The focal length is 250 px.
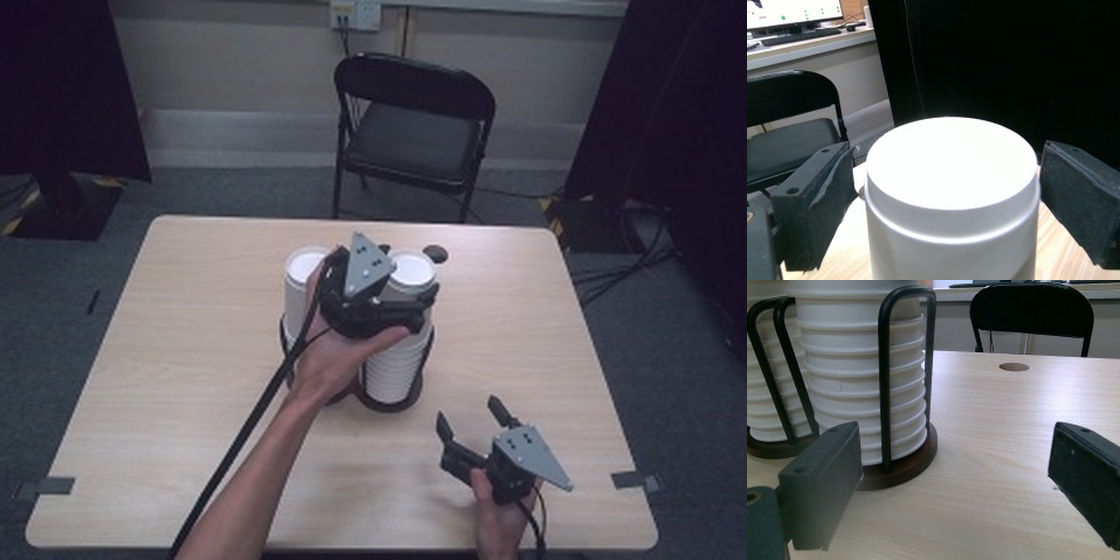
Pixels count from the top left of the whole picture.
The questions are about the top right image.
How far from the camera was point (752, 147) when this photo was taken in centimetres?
103.7

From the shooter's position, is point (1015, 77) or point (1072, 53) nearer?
point (1072, 53)

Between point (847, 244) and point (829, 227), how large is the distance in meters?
0.32

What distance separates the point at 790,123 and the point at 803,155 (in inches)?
21.32

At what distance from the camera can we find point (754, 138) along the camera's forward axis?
110.3cm

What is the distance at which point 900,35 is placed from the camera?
133.3cm

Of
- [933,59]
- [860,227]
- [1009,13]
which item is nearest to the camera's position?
[860,227]

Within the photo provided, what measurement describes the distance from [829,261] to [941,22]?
1159 mm

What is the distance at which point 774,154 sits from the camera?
98.5 centimetres

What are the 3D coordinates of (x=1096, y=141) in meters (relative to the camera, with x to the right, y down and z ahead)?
(0.547, 0.006, 0.873)

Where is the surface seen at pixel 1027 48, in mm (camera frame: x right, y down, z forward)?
(343, -336, 941)

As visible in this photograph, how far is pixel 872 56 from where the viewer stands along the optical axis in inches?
64.25

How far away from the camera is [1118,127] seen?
809 mm

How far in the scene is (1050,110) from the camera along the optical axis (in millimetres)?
956

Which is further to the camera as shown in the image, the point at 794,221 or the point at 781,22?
the point at 781,22

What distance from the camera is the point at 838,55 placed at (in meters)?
1.48

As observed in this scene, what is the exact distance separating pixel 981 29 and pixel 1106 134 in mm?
611
